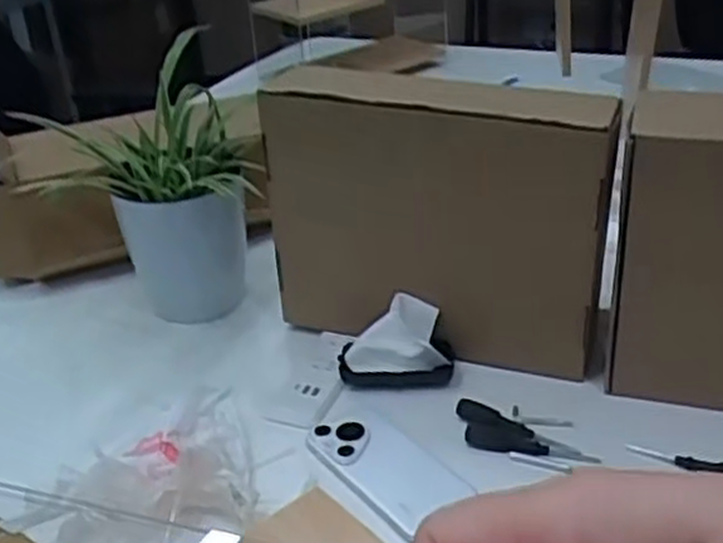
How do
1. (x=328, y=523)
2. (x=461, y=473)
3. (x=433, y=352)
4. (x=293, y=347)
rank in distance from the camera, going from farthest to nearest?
(x=293, y=347) > (x=433, y=352) > (x=461, y=473) > (x=328, y=523)

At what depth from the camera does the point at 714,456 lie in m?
0.705

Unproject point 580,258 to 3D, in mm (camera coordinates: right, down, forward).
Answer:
(259, -16, 1004)

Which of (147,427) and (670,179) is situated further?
(147,427)

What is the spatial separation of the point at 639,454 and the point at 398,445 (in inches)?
8.13

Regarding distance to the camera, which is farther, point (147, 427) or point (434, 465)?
point (147, 427)

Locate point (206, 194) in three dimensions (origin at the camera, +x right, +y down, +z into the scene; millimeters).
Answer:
(-159, -79, 877)

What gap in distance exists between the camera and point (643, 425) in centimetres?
75.0

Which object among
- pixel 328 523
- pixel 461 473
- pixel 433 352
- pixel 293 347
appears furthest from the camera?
pixel 293 347

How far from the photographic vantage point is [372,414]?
2.545ft

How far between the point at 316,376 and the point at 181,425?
0.139 metres

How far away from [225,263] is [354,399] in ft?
0.861

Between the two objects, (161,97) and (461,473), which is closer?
(461,473)

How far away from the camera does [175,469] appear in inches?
27.34

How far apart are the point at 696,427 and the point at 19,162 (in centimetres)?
99.9

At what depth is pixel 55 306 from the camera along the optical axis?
3.439ft

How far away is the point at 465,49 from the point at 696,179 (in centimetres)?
214.8

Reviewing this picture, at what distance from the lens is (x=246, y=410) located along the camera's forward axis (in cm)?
81.1

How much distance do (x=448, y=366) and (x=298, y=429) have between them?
0.515 ft

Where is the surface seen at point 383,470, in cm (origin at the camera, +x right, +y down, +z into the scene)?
(1.8, 16.7, 71.5)

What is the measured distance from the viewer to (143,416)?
0.833 m

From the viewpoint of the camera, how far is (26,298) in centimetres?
109.6

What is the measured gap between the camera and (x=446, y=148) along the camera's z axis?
32.29 inches
